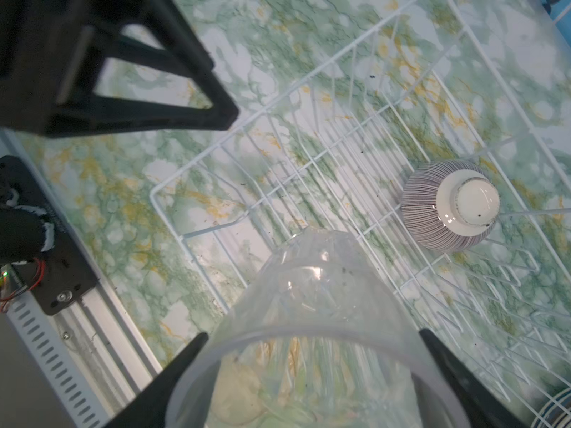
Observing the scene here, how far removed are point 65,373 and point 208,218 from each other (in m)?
0.265

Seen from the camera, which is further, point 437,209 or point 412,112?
point 412,112

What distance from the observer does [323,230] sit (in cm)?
32.8

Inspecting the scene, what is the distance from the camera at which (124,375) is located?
0.349 meters

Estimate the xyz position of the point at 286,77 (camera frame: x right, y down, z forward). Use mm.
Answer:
(3, -182, 336)

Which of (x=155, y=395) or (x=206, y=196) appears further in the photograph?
(x=206, y=196)

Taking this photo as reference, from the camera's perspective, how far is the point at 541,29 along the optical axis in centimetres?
30.5

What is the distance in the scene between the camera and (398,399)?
0.205 feet

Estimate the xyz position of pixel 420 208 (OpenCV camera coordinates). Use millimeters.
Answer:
(156, -6, 260)

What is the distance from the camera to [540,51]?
1.001ft

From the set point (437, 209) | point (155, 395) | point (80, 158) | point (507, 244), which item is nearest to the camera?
point (155, 395)

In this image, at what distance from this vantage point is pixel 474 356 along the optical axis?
30.9 centimetres

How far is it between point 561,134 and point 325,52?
0.359 m

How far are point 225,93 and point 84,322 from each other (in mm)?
381

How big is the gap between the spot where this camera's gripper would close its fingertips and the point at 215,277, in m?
0.268

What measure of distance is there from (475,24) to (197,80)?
423mm

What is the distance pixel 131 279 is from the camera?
0.350 metres

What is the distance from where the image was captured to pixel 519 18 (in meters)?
0.308

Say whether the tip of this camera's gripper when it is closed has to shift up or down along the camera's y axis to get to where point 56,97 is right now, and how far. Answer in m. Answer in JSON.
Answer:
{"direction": "up", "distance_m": 0.085}

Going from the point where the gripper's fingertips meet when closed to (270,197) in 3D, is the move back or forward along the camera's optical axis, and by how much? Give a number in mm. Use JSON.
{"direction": "forward", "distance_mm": 241}

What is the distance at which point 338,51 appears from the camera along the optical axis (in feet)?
1.081

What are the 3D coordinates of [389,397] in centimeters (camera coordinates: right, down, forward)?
(3.1, 5.1, 6.9)

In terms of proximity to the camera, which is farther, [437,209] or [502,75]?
[502,75]

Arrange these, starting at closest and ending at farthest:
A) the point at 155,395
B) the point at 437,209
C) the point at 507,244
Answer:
1. the point at 155,395
2. the point at 437,209
3. the point at 507,244

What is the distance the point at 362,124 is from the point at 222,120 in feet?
0.737

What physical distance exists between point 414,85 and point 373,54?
72 mm

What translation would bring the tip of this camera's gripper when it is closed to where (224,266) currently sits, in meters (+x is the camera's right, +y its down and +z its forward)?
(-0.090, 0.019, 0.245)
